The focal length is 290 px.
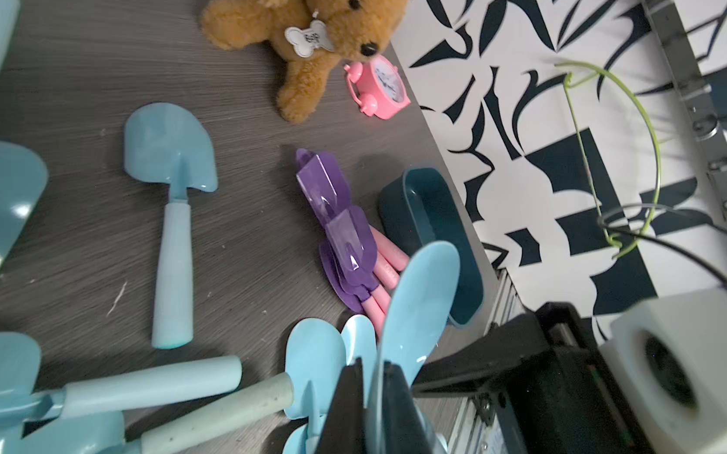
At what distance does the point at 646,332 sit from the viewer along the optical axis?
96 mm

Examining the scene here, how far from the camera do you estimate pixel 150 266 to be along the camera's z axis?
0.23m

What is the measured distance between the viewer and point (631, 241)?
0.66 meters

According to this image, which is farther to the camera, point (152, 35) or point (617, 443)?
point (152, 35)

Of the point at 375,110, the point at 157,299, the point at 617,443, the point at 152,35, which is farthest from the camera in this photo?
the point at 375,110

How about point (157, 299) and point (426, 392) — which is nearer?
point (426, 392)

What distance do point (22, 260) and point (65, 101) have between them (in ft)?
0.38

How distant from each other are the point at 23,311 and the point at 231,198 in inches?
6.14

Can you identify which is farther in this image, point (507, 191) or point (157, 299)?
point (507, 191)

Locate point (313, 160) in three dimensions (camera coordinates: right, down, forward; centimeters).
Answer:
(-6.0, -7.6, 35.2)

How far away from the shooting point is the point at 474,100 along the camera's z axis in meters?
0.74

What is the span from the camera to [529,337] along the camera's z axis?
0.14 meters

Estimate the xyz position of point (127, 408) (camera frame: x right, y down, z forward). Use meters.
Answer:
(-0.144, 0.103, 0.182)

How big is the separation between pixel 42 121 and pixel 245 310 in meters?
0.20

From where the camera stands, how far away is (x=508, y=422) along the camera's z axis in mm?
166

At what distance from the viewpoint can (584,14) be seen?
22.85 inches

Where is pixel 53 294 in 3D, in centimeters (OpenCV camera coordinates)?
(-19.8, 4.0, 18.9)

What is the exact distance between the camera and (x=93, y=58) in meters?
0.24

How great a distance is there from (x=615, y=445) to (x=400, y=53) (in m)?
0.87

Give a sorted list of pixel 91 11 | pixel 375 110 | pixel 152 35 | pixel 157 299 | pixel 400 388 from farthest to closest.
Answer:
1. pixel 375 110
2. pixel 152 35
3. pixel 91 11
4. pixel 157 299
5. pixel 400 388

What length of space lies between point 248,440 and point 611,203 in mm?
805

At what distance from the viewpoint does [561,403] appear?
0.13 meters
